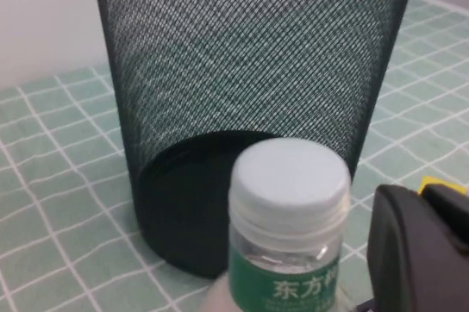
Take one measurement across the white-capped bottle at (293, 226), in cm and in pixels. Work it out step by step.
True span ~ 3.7 cm
Edge pixels: (229, 224), (344, 229)
Span in the image = sqrt((344 - 229)**2 + (229 - 224)**2) = 115 px
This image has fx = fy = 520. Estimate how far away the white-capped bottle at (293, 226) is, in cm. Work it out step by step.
Depth = focal length * true span / span in the image = 520 * 3.7 / 115 = 16.7 cm
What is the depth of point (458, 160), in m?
0.509
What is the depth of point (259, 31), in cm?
27.8
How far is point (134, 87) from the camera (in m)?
0.330
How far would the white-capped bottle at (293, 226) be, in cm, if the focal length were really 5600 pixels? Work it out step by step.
Depth = focal length * true span / span in the image = 5600 * 3.7 / 115 = 180.2 cm
